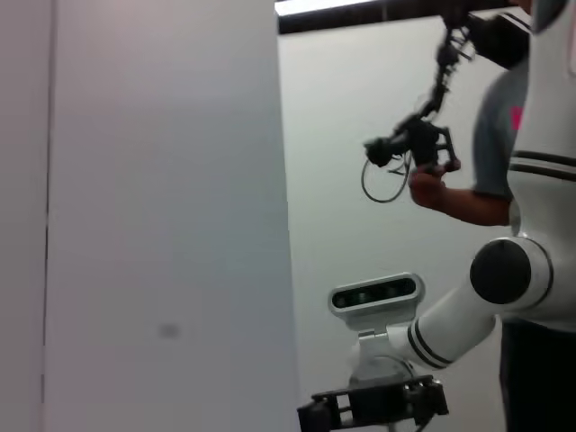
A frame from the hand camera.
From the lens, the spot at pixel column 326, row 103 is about 2570 mm away.
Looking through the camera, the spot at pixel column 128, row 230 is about 930 mm away.
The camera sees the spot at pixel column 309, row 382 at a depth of 2322 mm.
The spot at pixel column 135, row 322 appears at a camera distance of 892 mm.
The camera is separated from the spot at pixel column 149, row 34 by 1027 mm.
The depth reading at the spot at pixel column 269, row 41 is 1027 mm.
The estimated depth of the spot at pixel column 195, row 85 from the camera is 1000 mm.
